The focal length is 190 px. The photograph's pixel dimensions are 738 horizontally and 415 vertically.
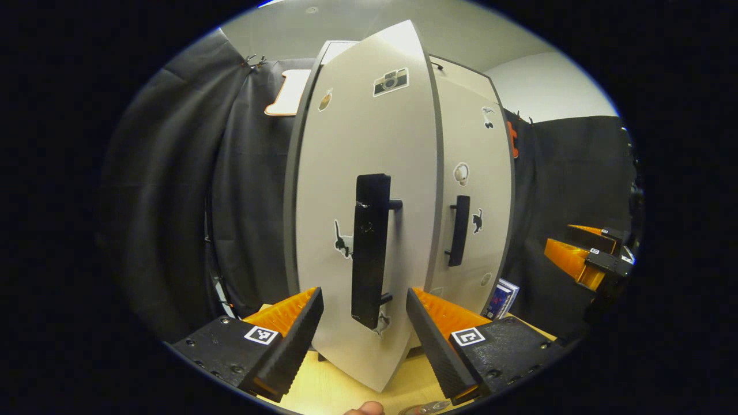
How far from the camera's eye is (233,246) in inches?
23.97

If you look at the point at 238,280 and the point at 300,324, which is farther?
the point at 238,280

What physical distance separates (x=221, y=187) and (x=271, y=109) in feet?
1.355

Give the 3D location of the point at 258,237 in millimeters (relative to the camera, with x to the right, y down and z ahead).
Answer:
(-448, 127, 648)

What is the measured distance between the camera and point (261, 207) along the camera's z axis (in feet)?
2.111

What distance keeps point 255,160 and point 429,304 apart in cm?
78.1

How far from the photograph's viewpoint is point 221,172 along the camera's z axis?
52.7 cm

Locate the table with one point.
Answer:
(334, 385)

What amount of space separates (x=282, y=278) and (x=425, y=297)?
73.9 centimetres

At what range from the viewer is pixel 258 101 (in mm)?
591

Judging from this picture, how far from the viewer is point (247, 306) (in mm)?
599

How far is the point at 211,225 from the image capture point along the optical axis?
532mm

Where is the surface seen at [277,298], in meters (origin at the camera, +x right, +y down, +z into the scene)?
(-0.417, 0.458, 0.675)

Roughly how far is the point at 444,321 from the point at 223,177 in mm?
773

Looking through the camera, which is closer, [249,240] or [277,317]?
[277,317]

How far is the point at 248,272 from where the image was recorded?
2.105 feet

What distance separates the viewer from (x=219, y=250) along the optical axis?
1.809 ft

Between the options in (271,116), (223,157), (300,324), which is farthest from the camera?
(271,116)
